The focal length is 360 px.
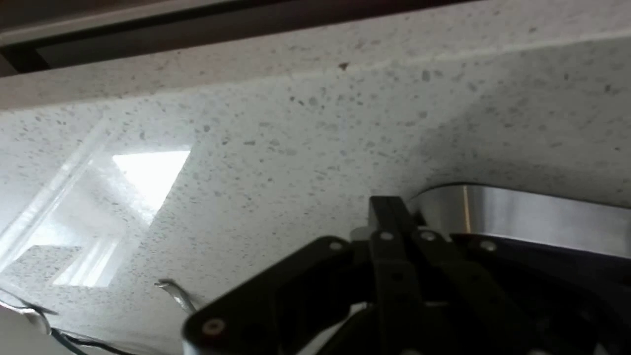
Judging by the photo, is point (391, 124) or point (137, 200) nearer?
point (391, 124)

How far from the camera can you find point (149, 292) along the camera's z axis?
1.258 ft

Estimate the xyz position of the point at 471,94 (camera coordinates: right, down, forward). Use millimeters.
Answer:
(61, -33, 143)

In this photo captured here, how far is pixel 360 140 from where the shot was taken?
0.171 m

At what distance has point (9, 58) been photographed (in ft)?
0.878

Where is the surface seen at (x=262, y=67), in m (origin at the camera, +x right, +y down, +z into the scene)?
(-0.024, -0.049, 0.159)

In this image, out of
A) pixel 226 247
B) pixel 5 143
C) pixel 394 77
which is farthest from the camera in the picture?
pixel 226 247

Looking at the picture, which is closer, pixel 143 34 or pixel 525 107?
pixel 525 107

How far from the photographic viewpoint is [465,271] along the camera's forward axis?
0.326 ft

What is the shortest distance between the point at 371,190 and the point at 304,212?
48 mm

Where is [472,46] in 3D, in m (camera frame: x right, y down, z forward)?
(0.057, -0.048, 0.132)

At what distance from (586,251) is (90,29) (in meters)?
0.319

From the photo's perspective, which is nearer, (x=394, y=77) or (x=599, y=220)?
(x=394, y=77)

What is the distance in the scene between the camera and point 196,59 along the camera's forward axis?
0.180 metres

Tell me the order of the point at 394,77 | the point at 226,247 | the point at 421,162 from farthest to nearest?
1. the point at 226,247
2. the point at 421,162
3. the point at 394,77

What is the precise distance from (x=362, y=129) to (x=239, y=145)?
2.54 inches

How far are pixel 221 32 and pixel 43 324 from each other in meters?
0.537

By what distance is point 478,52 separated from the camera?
0.428 feet

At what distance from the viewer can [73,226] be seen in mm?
290

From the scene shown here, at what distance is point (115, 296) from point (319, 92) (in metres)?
0.389

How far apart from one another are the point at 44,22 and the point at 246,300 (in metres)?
0.262

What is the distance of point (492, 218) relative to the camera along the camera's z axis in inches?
6.87

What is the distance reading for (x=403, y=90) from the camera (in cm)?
14.6
